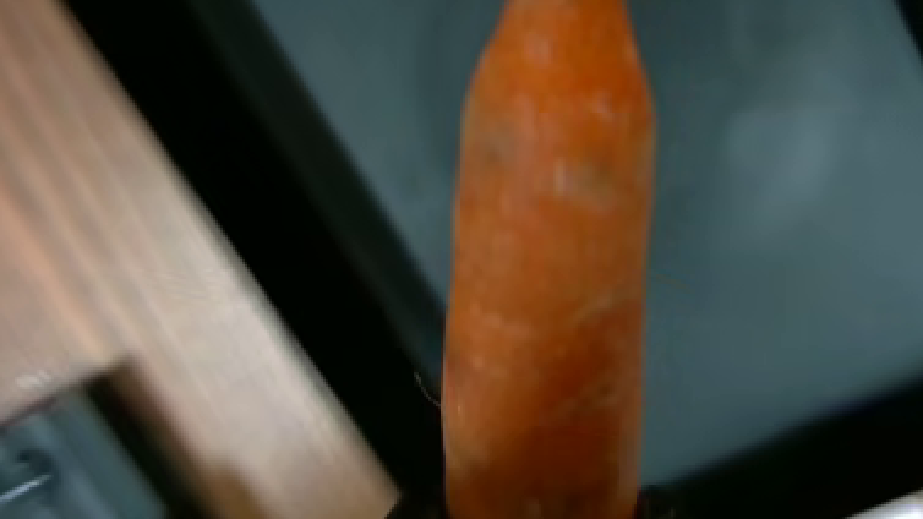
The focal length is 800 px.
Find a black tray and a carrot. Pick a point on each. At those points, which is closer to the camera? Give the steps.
Black tray: pixel (187, 47), depth ≈ 22.5 cm
Carrot: pixel (542, 378), depth ≈ 7.9 cm
Compare the depths: 7.9 < 22.5
Closer to the camera: carrot
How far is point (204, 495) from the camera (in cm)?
27.8
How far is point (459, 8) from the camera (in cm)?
21.6
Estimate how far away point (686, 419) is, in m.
0.242
